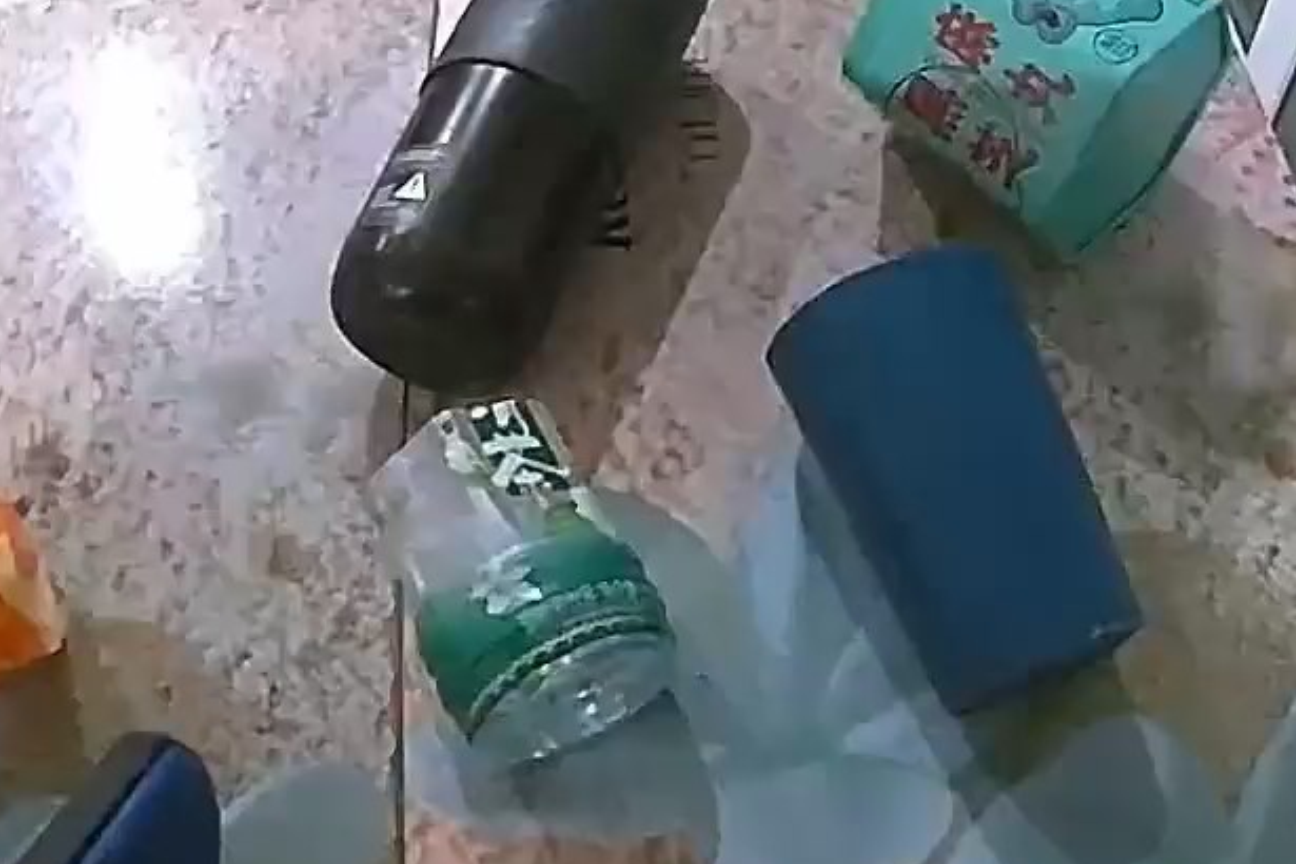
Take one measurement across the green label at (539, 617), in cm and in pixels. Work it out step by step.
True size ≈ 6.0 cm
Edges: (428, 672), (640, 568)
Size in pixels = sqrt((640 - 428)^2 + (672 - 568)^2) = 236 px
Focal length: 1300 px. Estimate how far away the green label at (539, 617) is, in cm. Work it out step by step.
Depth = focal length * true size / size in pixels = 1300 * 6.0 / 236 = 33.1 cm
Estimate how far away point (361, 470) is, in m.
0.397
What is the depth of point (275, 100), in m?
0.482
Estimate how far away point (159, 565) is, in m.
0.377
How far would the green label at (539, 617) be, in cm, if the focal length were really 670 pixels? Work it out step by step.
Depth = focal length * true size / size in pixels = 670 * 6.0 / 236 = 17.0 cm
